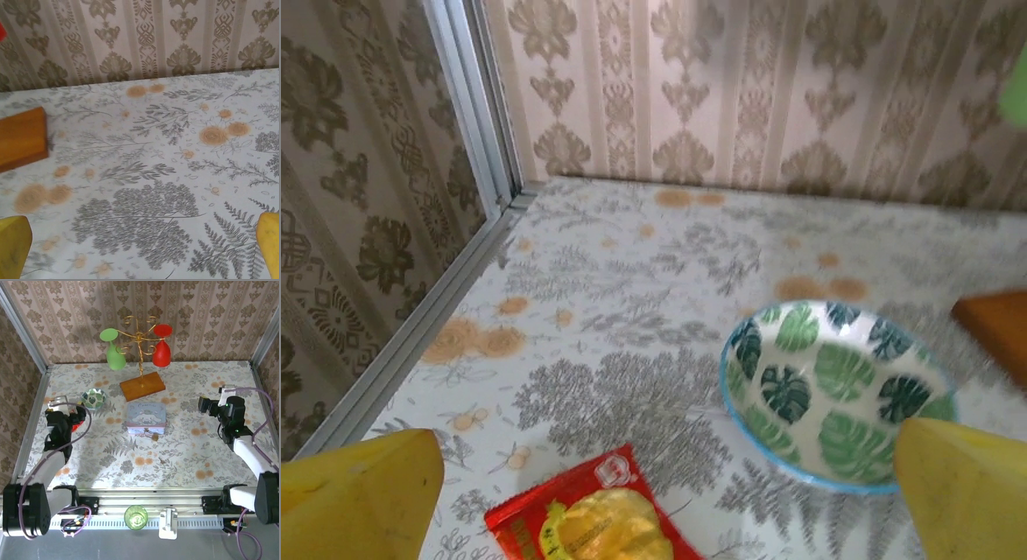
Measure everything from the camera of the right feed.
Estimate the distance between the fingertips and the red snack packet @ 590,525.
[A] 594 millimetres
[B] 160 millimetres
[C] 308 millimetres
B

